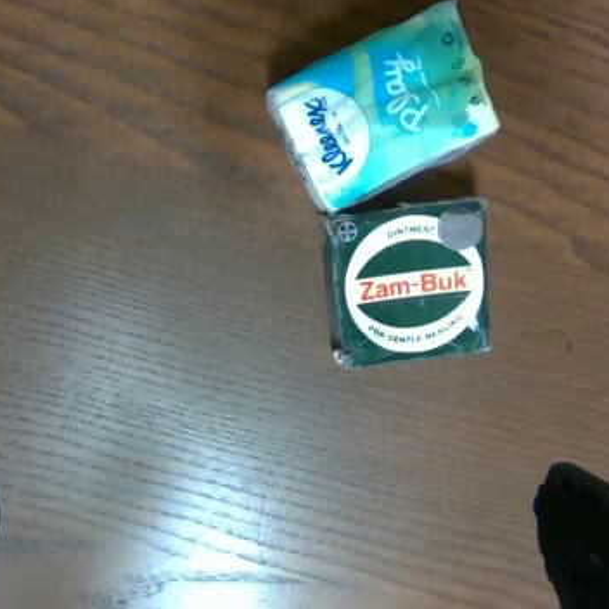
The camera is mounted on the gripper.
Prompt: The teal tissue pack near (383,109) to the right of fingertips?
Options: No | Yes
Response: Yes

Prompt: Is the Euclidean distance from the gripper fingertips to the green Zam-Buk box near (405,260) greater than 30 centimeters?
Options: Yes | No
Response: No

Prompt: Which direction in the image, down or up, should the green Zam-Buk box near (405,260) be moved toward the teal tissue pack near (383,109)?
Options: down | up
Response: up

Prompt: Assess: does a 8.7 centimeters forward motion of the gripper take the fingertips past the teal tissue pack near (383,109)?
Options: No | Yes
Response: No

